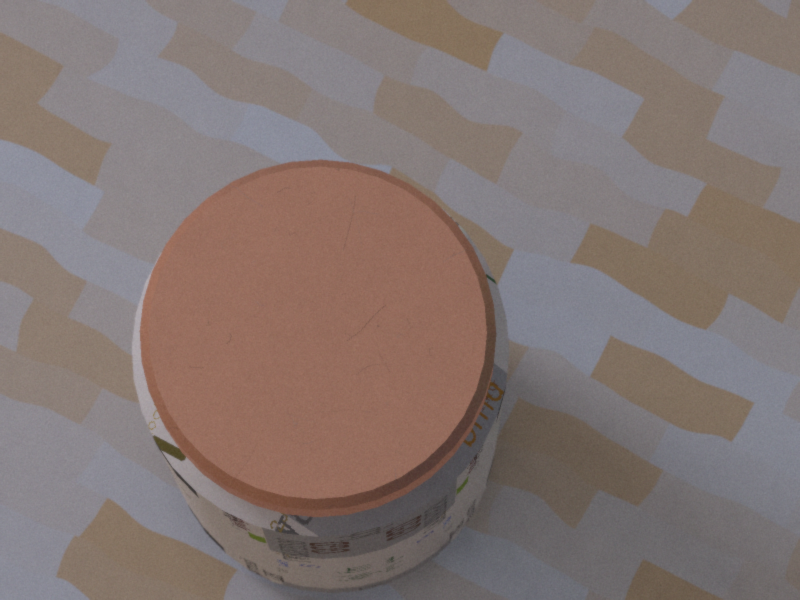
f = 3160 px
| depth at the jar at (324, 373) | 64.8 centimetres. |
| the point at (635, 140) depth value | 79.8 centimetres. |
| depth to the point at (342, 417) | 64.6 centimetres. |
| depth at the point at (302, 469) | 64.4 centimetres. |
| depth reading for the point at (357, 172) | 65.7 centimetres. |
| the point at (66, 36) vs the point at (493, 319) depth delta | 15.2 centimetres. |
| depth at the point at (472, 317) | 65.0 centimetres. |
